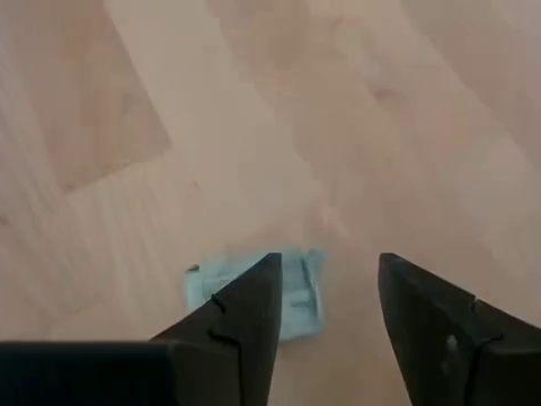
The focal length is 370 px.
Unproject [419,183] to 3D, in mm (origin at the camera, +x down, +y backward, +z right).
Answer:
(-9, -162, 69)

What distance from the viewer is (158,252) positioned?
0.151 m

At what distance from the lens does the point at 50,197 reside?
0.158 m

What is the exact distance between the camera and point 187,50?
0.185m

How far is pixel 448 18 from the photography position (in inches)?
7.68

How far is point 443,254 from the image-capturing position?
0.151 meters

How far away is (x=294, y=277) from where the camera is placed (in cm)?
14.7

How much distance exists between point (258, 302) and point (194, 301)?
0.257 ft

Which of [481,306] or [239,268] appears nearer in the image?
[481,306]

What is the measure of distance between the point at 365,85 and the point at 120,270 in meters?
0.142

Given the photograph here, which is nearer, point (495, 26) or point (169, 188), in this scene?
point (169, 188)

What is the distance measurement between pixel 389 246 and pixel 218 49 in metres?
0.129

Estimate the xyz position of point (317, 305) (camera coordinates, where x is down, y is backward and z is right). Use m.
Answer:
(0.041, -0.143, 0.019)

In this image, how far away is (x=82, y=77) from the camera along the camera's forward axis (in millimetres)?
179

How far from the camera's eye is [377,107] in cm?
17.5

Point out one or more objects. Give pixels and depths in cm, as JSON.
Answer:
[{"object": "packet", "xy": [300, 298], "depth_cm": 14.4}]

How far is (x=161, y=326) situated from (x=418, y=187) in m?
0.124

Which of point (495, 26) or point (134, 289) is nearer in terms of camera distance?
point (134, 289)
